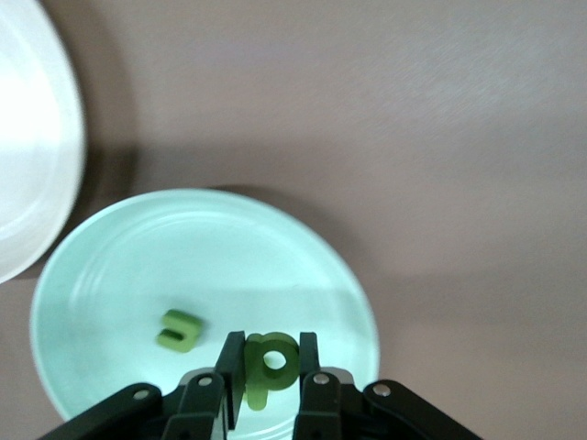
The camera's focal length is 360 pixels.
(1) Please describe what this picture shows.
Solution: A black gripper holds a green object with a round hole above a plate on which another small green piece rests, with part of a second plate visible at the left on a plain surface.
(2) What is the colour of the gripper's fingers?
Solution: Black
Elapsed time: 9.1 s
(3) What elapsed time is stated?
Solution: The stated elapsed time is 9.1 s.
(4) Estimate how far from the lens the green plate at (110, 257) is. Answer in a sentence.
Solution: The picture puts the green plate at (110, 257) at a depth of 20.7 centimetres.
(5) What distance is the spot at (68, 218) from the camera at? Answer in a sentence.
Solution: Seen from the camera, the spot at (68, 218) lies at a depth of 21.4 centimetres.
(6) What's the distance to the spot at (361, 374) from the camera position? Answer in a sentence.
Solution: The range from the camera to the spot at (361, 374) is 20.5 centimetres.
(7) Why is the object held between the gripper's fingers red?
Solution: The object held between the gripper's fingers is not red; it is green.
